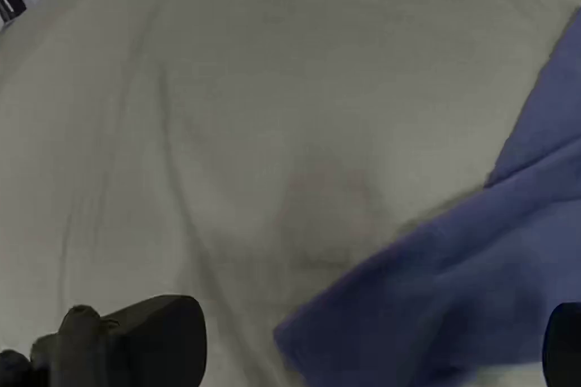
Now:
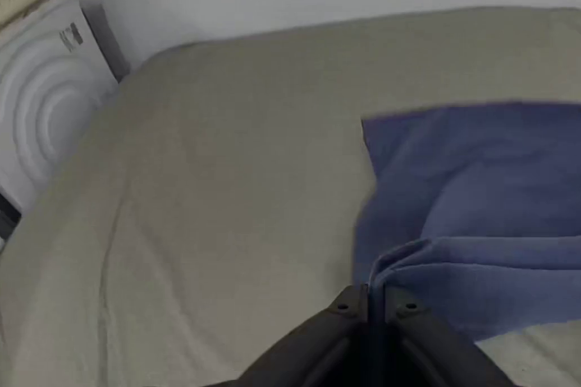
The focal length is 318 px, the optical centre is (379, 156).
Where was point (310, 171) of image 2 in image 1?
out of view
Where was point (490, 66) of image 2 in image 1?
out of view
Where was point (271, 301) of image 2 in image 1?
out of view
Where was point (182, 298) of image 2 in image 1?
out of view
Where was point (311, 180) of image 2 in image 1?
out of view
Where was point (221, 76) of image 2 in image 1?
out of view
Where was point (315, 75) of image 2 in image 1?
out of view
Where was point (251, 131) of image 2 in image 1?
out of view
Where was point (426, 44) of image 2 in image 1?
out of view
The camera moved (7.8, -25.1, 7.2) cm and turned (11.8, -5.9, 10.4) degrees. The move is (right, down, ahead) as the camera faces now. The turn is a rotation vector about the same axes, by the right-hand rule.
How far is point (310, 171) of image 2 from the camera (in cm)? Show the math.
Same point in image 1: out of view, so can't triangulate
Estimated depth ≈ 37.1 cm
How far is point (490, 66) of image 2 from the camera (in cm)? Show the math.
Same point in image 1: out of view, so can't triangulate
Estimated depth ≈ 51.8 cm
